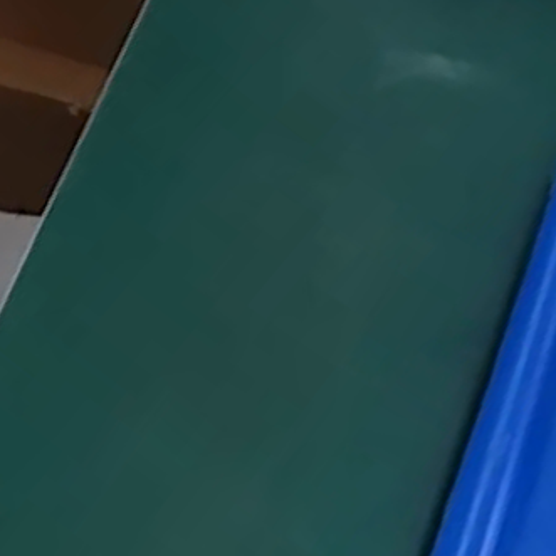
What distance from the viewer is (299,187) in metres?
0.357

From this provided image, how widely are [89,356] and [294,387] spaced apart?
0.064 metres

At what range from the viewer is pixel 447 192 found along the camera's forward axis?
0.354 m

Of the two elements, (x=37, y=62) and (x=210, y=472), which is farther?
(x=37, y=62)

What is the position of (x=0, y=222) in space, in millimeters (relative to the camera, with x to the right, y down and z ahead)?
(-143, -28, 526)

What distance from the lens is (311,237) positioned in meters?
0.349

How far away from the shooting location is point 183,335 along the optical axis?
33.6cm

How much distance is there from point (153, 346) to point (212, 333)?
1.9 centimetres

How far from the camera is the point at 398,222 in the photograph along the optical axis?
0.351 meters

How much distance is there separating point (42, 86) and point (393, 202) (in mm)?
444

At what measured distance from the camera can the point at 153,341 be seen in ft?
1.095

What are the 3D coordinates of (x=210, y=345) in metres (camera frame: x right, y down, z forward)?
(-0.022, 0.021, 0.335)

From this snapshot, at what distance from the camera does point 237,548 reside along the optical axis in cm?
29.5

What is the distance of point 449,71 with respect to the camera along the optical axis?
1.203 ft

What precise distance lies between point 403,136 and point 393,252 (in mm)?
42

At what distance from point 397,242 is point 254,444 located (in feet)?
0.269

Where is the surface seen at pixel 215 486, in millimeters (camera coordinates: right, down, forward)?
(-18, 59, 308)

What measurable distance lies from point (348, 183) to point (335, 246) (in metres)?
0.023

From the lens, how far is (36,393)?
309mm
